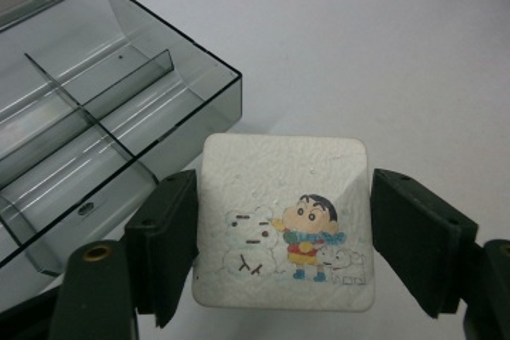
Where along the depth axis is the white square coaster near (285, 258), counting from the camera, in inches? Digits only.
3.4
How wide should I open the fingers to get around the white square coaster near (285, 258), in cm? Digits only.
5.0
